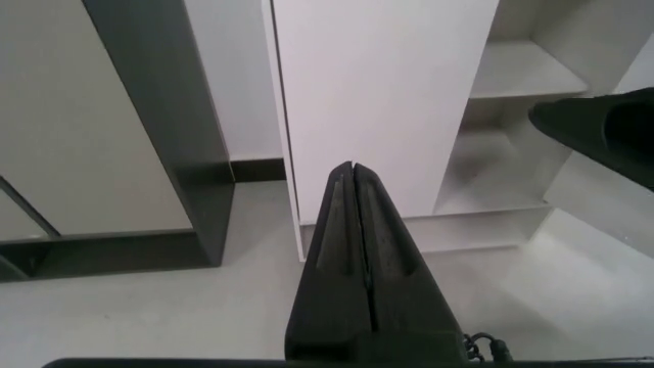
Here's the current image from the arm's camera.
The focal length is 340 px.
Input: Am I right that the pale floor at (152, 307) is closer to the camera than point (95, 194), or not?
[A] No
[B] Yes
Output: A
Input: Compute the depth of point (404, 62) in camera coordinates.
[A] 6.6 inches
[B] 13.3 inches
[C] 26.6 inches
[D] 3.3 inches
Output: B
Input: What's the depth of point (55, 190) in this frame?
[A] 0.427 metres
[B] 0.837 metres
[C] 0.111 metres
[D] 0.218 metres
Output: A
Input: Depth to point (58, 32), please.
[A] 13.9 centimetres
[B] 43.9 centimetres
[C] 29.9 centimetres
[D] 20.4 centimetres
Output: C
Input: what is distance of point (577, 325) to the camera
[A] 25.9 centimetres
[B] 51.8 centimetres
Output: B
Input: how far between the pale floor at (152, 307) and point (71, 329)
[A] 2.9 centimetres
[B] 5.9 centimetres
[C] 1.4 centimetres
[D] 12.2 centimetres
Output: D
